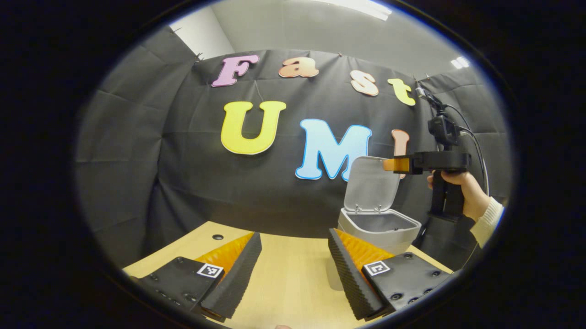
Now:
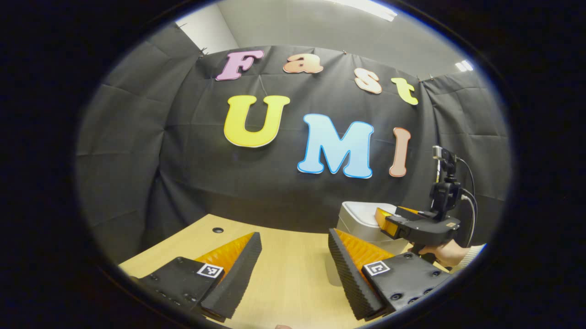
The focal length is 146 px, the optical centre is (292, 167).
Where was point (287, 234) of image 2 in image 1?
[287, 240]
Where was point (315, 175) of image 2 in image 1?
[313, 181]
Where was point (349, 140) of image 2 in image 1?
[346, 144]
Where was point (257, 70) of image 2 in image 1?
[252, 75]
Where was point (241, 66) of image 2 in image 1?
[236, 72]
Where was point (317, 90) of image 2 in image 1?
[313, 94]
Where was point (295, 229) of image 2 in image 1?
[295, 235]
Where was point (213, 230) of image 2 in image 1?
[213, 237]
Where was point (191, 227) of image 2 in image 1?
[191, 234]
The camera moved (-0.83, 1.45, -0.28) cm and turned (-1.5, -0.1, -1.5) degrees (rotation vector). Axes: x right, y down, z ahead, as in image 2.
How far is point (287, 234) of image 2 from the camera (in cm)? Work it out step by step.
In image 1: (287, 240)
Lens distortion: too large to triangulate
Depth by eye ≈ 64.8 cm
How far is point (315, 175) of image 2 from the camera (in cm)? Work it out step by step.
In image 1: (313, 181)
Lens distortion: small
Corrected for the turn = (313, 181) rotated by (1.5, 0.1, 1.5) degrees = (313, 178)
Shift in y = 178 - 175 = 3 px, too small to triangulate
Depth by eye ≈ 66.7 cm
